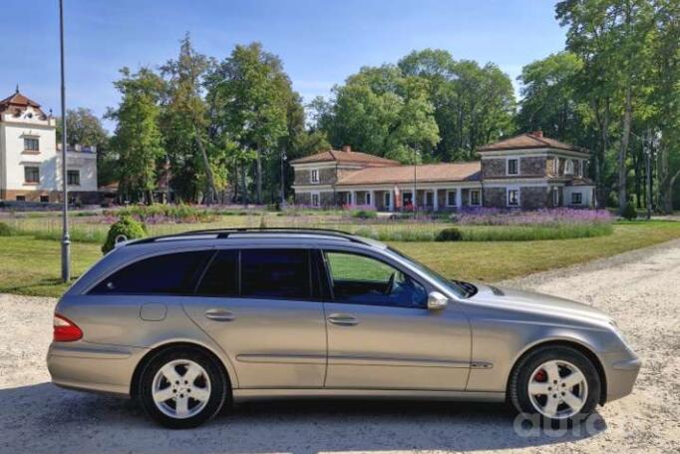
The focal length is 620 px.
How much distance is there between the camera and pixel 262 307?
5117 millimetres

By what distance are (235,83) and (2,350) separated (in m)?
70.0

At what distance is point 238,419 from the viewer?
5387 mm

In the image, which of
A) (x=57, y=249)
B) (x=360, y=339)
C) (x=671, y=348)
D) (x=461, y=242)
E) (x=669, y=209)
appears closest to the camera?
(x=360, y=339)

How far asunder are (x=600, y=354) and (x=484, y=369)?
986mm

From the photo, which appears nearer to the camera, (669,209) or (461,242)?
(461,242)

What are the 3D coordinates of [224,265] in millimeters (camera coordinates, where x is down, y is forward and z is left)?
(333, 5320, 986)

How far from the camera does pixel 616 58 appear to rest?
51.0 metres

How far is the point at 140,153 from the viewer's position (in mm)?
72188

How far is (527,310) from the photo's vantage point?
519 cm

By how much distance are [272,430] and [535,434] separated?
2.14m

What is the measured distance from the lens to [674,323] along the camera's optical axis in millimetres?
9664

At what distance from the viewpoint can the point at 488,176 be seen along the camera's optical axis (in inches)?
2463

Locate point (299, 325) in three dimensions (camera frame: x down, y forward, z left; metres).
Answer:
(0.81, 5.07, 0.33)

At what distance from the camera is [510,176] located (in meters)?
60.8

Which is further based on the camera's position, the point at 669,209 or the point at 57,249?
the point at 669,209

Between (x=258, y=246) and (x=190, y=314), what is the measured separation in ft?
2.64

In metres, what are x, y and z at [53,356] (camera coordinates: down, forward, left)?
(1.09, 5.22, 2.41)

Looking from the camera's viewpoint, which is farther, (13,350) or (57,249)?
(57,249)

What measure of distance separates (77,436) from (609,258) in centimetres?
1822

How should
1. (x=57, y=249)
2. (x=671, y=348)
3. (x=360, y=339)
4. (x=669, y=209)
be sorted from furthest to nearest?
(x=669, y=209), (x=57, y=249), (x=671, y=348), (x=360, y=339)

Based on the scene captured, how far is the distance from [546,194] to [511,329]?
56.9 m

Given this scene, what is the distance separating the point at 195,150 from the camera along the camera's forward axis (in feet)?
260
